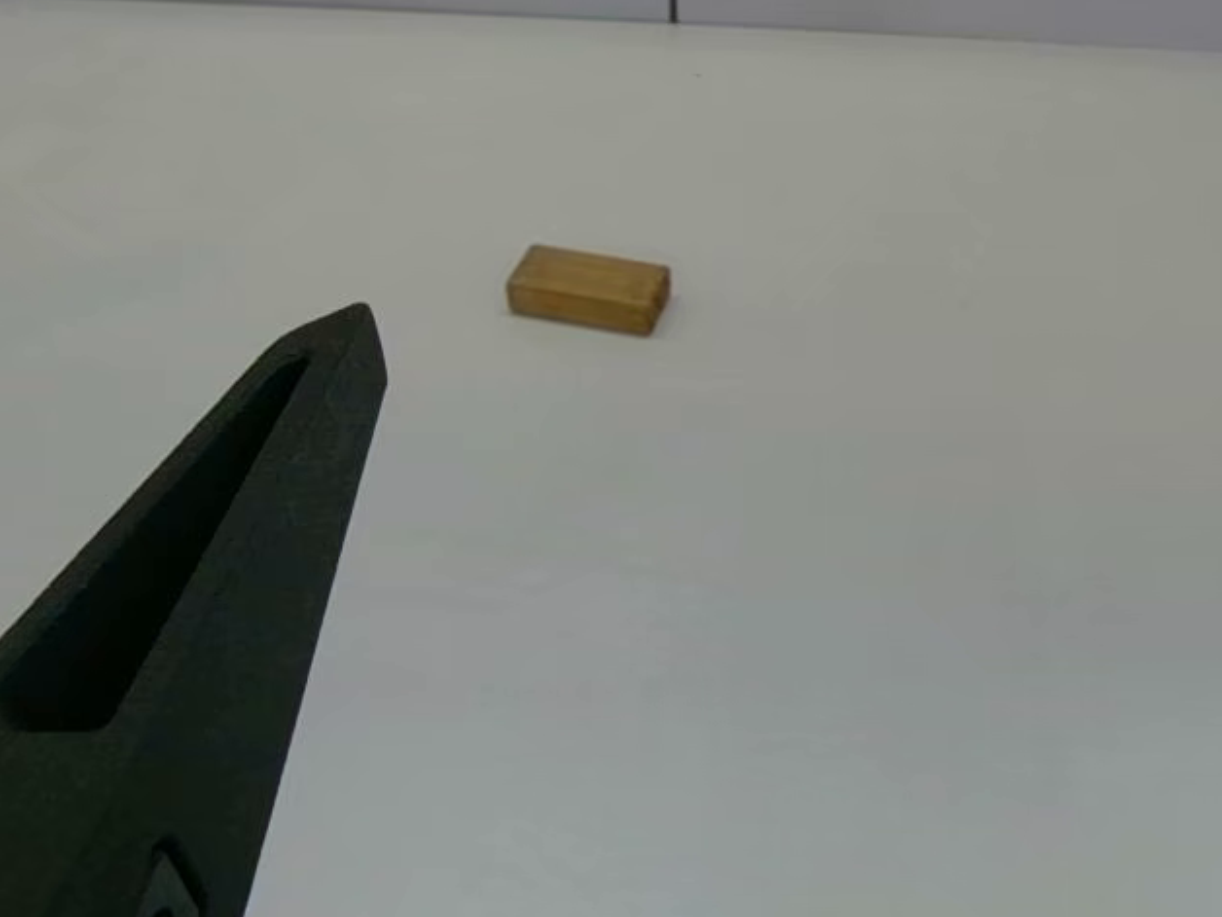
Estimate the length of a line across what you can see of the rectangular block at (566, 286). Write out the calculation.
Real size ≈ 6.3 cm
Edges: (508, 276), (665, 303)
Apparent size = √((665 - 508)² + (303 - 276)²) = 159 px
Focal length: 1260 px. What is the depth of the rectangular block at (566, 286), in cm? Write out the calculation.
Distance from the camera = focal length · real size / apparent size = 1260 · 6.3 / 159 = 49.9 cm
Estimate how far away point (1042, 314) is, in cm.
49.9
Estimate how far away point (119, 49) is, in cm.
66.5
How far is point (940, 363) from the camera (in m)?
0.474
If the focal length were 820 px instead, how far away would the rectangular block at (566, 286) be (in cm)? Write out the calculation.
Distance from the camera = focal length · real size / apparent size = 820 · 6.3 / 159 = 32.5 cm
